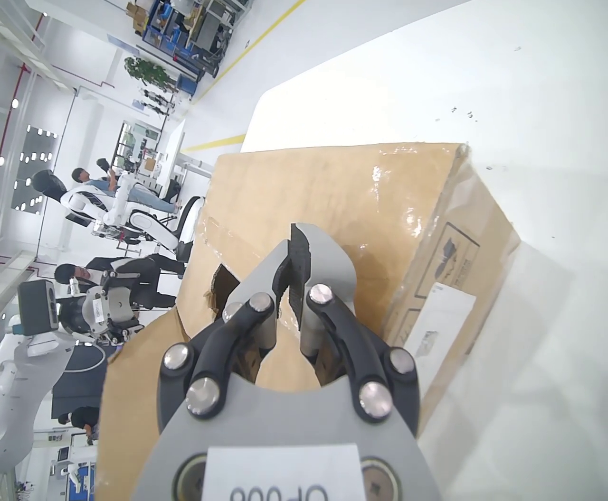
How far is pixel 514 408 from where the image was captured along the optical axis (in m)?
0.146

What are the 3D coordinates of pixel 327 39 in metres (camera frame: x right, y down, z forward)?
(0.227, -1.443, 1.547)

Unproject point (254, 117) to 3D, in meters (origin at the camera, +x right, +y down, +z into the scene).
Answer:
(-0.125, -0.370, 0.670)

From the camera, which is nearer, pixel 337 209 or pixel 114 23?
pixel 337 209

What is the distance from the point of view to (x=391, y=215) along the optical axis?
0.371 ft

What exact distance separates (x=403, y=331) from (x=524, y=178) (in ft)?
0.577

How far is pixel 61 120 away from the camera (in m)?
4.609

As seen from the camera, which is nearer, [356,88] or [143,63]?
[356,88]

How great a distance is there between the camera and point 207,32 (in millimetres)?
3769

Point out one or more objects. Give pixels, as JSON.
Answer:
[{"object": "white label", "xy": [438, 327]}]

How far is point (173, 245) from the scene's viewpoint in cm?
200.6

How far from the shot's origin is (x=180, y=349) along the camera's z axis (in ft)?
0.227

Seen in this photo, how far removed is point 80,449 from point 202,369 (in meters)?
6.478

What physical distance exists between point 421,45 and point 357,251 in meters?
0.323

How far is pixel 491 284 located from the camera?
0.154m

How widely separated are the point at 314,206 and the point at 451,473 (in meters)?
0.244

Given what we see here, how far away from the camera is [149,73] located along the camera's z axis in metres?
4.454

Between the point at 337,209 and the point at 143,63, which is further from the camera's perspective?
the point at 143,63
